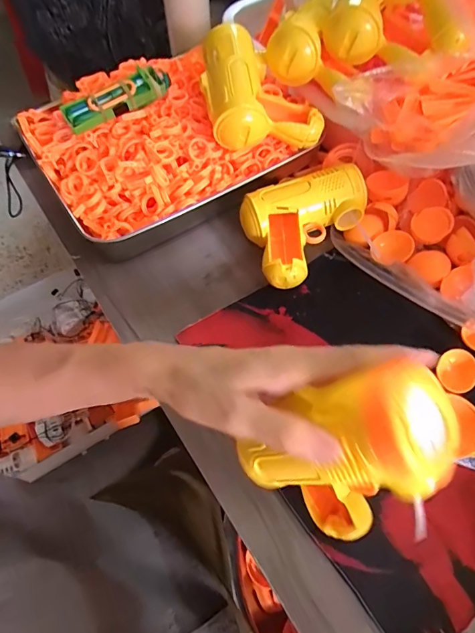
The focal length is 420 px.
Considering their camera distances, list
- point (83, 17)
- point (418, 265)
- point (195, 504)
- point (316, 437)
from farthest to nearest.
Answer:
point (83, 17), point (195, 504), point (418, 265), point (316, 437)

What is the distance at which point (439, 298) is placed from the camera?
420 mm

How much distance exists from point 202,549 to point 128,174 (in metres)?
0.412

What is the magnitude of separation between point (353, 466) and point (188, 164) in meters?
0.354

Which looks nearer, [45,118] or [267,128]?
[267,128]

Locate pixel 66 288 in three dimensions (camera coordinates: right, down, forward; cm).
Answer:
(-28.5, -4.6, 70.1)

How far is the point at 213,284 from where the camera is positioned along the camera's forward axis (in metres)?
0.453

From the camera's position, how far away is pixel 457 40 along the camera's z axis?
376 millimetres

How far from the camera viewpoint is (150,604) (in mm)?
328

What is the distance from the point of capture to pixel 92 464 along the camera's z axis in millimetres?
649

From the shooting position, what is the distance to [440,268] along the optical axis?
431 millimetres

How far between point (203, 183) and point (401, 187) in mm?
212

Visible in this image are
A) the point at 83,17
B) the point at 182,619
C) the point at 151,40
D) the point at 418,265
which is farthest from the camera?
the point at 151,40

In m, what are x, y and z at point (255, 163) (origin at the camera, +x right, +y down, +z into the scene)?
(0.020, -0.171, 0.469)

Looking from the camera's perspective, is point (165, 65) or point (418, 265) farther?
point (165, 65)

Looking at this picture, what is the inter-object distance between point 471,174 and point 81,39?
889 mm

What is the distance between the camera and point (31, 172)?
1.797 feet

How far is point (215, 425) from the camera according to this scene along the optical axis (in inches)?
9.33

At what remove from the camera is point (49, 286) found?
0.689 m

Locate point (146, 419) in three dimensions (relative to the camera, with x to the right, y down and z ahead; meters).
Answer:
(-0.142, 0.161, 0.654)

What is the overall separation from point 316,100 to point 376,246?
0.676 ft

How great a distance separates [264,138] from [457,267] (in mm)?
246

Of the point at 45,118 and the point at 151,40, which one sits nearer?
the point at 45,118
